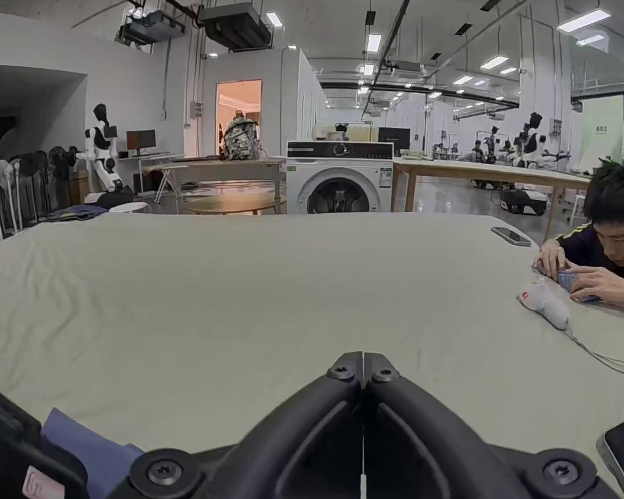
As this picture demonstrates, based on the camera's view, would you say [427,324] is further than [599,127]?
No

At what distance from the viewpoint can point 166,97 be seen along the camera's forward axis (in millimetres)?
5338

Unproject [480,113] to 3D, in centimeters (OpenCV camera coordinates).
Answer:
(464.0, -382.9, 644.6)

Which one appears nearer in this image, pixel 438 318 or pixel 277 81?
pixel 438 318

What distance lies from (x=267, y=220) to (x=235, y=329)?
2.082ft

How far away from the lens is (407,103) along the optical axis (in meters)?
7.060

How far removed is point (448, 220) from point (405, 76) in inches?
316.37

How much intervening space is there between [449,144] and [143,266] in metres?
8.183

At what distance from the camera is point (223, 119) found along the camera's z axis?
21.483ft

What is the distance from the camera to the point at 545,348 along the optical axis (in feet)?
0.995

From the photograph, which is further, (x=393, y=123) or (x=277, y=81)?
(x=393, y=123)

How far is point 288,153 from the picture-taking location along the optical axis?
150.7 centimetres

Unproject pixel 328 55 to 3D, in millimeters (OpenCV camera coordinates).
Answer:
(271, -5682, 7154)

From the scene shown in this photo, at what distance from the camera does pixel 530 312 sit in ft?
1.283

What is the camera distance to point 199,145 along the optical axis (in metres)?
6.290

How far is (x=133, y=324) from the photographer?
41.7 centimetres

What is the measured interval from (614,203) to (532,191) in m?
3.966

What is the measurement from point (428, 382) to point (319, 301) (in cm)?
24.1

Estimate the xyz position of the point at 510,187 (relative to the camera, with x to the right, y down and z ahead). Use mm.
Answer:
(3045, -939, 3634)

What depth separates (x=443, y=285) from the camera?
20.47 inches

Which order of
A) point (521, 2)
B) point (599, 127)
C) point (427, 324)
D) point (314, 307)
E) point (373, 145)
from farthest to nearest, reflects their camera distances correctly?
point (521, 2), point (599, 127), point (373, 145), point (314, 307), point (427, 324)

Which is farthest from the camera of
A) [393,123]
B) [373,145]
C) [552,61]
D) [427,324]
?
[393,123]

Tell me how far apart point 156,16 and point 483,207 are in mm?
6961
